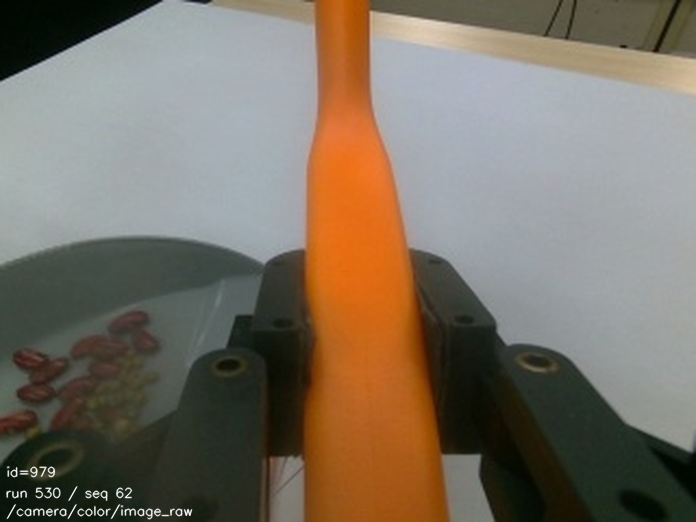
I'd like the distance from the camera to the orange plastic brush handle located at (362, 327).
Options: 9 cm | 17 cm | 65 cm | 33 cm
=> 9 cm
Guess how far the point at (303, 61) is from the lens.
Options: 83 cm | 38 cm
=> 38 cm
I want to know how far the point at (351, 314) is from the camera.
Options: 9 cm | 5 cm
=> 9 cm
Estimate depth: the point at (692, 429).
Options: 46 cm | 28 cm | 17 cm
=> 17 cm
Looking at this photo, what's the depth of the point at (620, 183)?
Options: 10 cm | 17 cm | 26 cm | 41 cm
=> 26 cm
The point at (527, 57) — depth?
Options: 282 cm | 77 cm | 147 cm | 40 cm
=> 40 cm
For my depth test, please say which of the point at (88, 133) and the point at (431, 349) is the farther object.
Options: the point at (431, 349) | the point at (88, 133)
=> the point at (88, 133)
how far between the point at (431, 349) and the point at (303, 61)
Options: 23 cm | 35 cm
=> 35 cm
